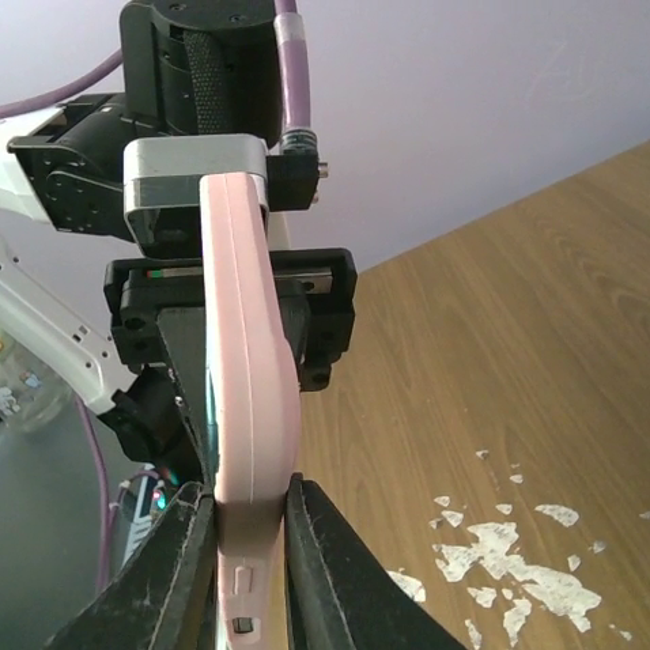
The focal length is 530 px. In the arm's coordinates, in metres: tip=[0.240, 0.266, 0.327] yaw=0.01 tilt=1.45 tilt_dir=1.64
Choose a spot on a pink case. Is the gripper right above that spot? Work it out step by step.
Pink case: pixel (252, 366)
Where the gripper would land: (252, 511)
Error right in the picture ≈ 0.014 m
Error up in the picture ≈ 0.003 m
Picture right, in the arm's axes = (cos(yaw), sin(yaw)) = (cos(0.01), sin(0.01)) = (1.000, 0.010)
Picture up, in the arm's axes = (-sin(yaw), cos(yaw)) = (-0.010, 1.000)
Move = error right × picture right + error up × picture up = 0.014 × (1.000, 0.010) + 0.003 × (-0.010, 1.000) = (0.014, 0.003) m
Target = tip + move = (0.240, 0.266) + (0.014, 0.003) = (0.254, 0.269) m
Length of the move = √(0.014² + 0.003²) = 0.014 m
Lined up (within 0.02 m)? 0.014 < 0.02, so yes
